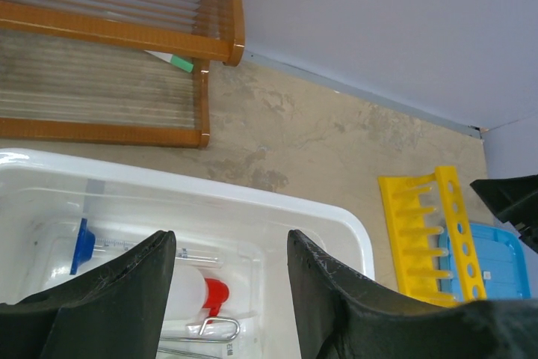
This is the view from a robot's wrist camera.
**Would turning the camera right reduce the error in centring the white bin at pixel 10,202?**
no

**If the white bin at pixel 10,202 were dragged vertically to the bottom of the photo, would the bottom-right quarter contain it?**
no

